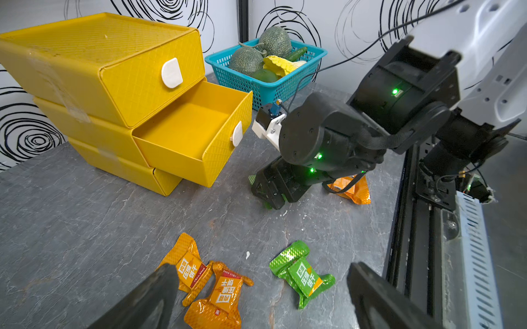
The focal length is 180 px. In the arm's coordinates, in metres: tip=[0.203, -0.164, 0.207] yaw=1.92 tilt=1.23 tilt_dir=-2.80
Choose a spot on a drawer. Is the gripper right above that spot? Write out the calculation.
Drawer: at (184, 142)
Going straight down, the gripper lands at: (255, 320)
Offset right in the image ≈ -0.139 m
Offset up in the image ≈ 0.235 m
Image right, in the arm's axes = (cos(yaw), sin(yaw)) = (cos(1.92), sin(1.92)) = (-0.342, 0.940)
Image up, in the arm's axes = (-sin(yaw), cos(yaw)) = (-0.940, -0.342)
Move = offset right * image right + offset up * image up = -0.139 * (-0.342, 0.940) + 0.235 * (-0.940, -0.342) = (-0.173, -0.211) m
Target = tip + move = (0.203, -0.164) + (-0.173, -0.211) = (0.030, -0.375) m
Distance to move = sqrt((-0.173)^2 + (-0.211)^2) = 0.273 m
Lined up (within 0.02 m)? 0.273 >= 0.02, so no
